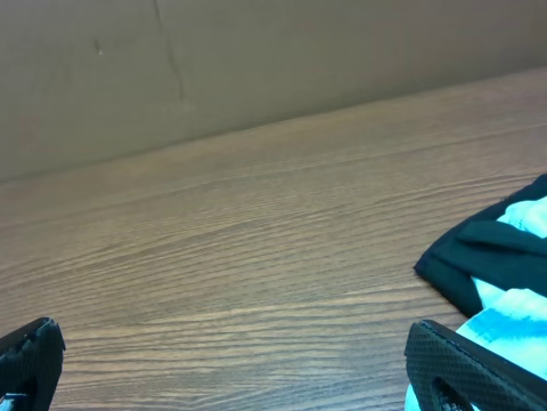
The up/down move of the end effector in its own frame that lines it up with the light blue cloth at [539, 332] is 3.2 inches down.
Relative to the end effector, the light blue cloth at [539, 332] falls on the right.
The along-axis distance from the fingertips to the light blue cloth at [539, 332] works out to 3.4 inches.
